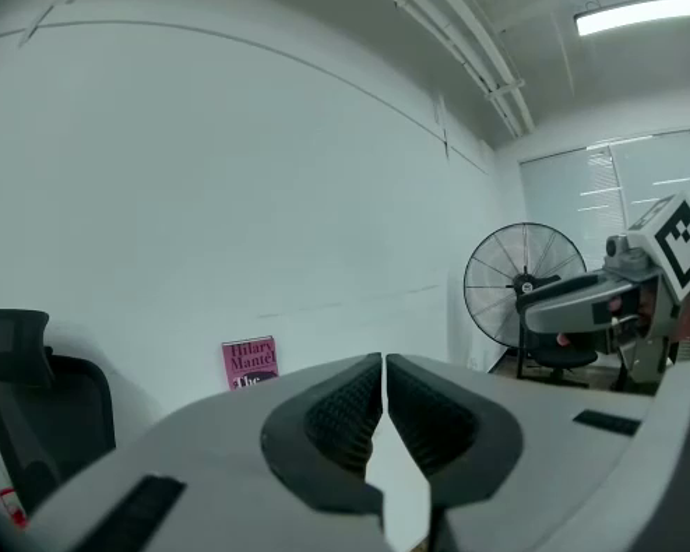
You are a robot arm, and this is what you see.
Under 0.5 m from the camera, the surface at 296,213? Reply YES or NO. NO
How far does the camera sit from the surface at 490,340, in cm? around 175.6 cm
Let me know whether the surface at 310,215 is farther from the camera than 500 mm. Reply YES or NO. YES
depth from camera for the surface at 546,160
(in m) around 1.506 m
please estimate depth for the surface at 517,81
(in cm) around 95.3 cm
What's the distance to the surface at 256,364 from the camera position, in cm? around 65.1 cm
